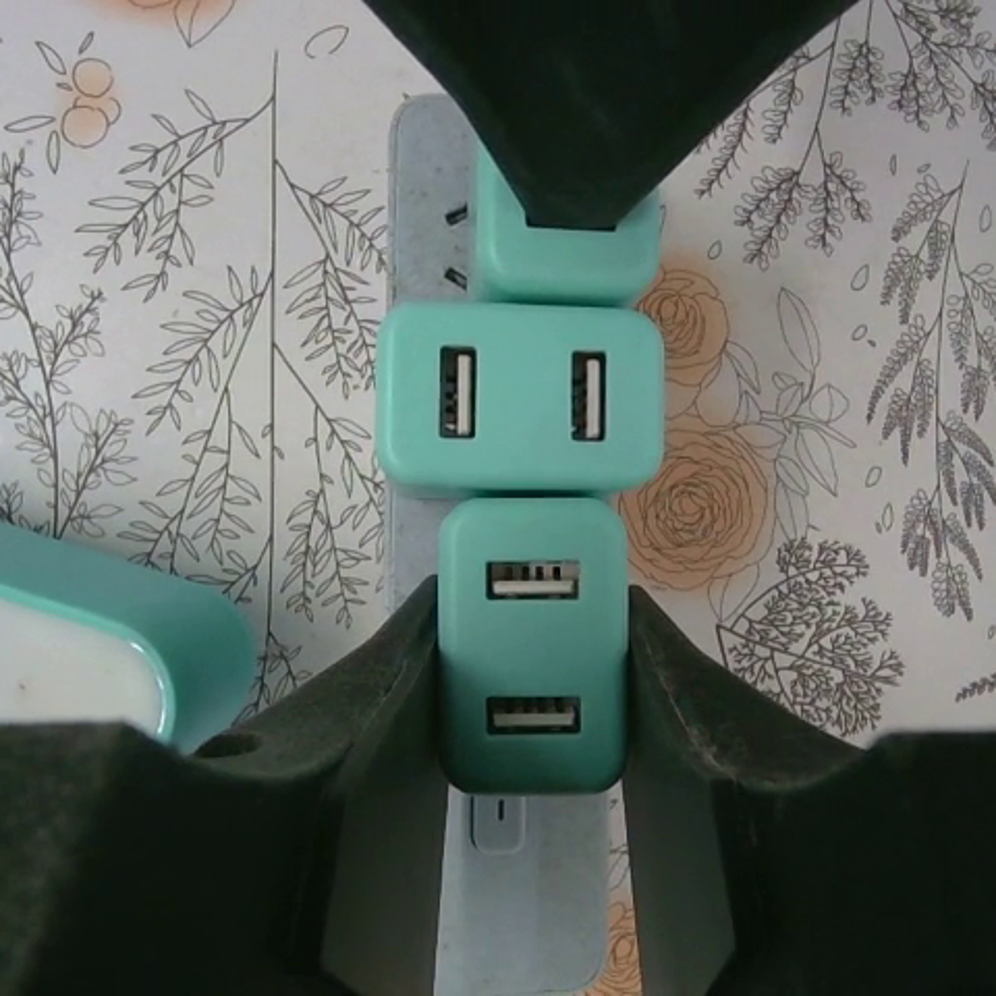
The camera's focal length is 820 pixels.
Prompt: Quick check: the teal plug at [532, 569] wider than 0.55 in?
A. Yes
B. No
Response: A. Yes

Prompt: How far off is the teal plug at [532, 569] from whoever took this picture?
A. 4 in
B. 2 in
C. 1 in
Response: A. 4 in

